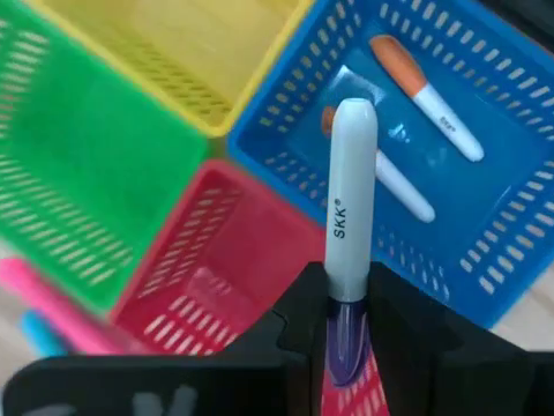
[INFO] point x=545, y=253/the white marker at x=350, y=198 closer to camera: The white marker at x=350, y=198.
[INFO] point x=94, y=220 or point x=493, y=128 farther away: Point x=94, y=220.
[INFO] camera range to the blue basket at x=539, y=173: 19.3 centimeters.
